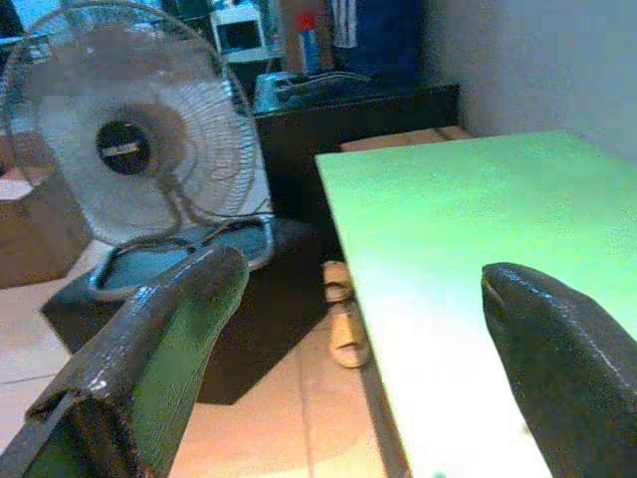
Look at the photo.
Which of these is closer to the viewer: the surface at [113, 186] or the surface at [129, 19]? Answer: the surface at [129, 19]
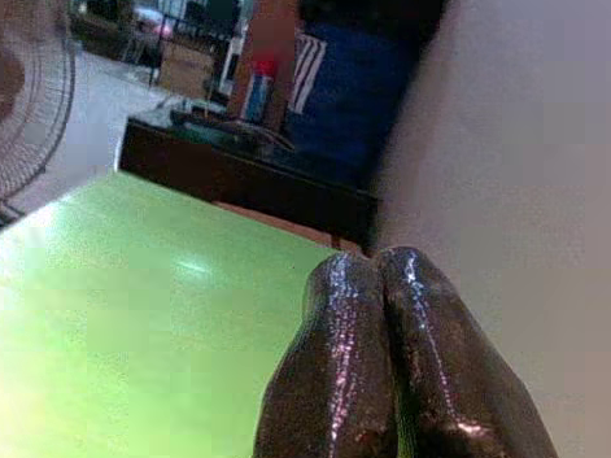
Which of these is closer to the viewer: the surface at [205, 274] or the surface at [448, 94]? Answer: the surface at [205, 274]
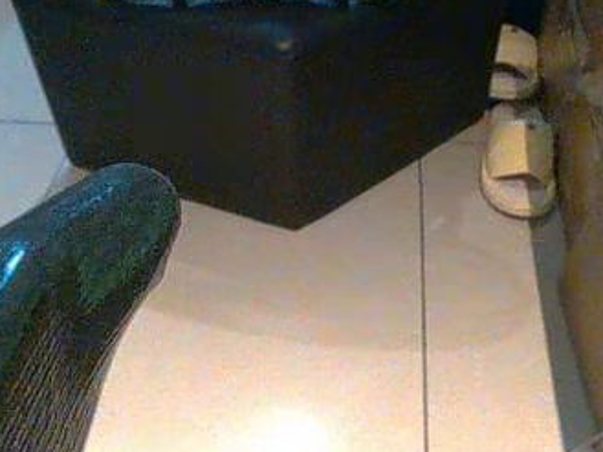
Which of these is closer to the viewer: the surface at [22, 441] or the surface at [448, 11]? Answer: the surface at [22, 441]
